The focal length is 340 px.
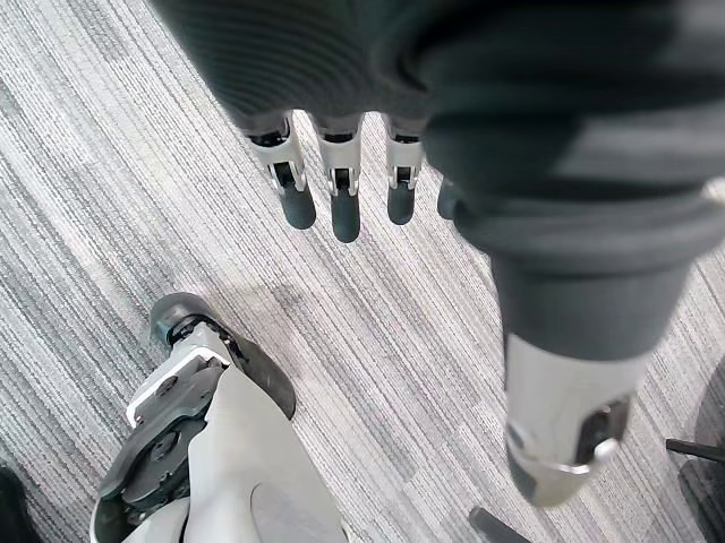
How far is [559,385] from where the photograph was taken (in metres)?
0.063

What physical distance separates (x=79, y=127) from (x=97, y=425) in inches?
13.11

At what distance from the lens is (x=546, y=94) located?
0.045 metres

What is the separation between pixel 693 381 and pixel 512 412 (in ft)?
2.770

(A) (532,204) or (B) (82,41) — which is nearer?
(A) (532,204)

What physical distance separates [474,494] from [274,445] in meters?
0.432

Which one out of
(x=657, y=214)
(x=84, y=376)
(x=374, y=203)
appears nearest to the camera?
(x=657, y=214)

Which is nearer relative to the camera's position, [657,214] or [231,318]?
[657,214]

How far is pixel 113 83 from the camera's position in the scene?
1.318 feet

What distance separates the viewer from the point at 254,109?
8.2 centimetres

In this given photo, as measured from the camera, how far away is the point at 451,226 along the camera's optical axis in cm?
52.2

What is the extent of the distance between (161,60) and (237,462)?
0.490 metres

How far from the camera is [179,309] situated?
36.8cm

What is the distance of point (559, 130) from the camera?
47 mm

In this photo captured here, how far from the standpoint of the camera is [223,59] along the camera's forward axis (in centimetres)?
6.6

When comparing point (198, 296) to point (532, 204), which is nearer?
point (532, 204)

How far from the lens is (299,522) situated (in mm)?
131

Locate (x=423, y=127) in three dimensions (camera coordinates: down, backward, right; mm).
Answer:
(-29, -64, 10)

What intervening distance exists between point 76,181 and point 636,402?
873 millimetres

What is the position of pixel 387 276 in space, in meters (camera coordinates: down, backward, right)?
(-0.008, -0.481, 0.023)

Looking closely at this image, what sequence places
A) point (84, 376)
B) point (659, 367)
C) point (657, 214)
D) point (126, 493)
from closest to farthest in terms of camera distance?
point (657, 214) → point (126, 493) → point (84, 376) → point (659, 367)

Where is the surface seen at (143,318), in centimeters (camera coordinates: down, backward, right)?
(4.1, -39.0, -25.9)
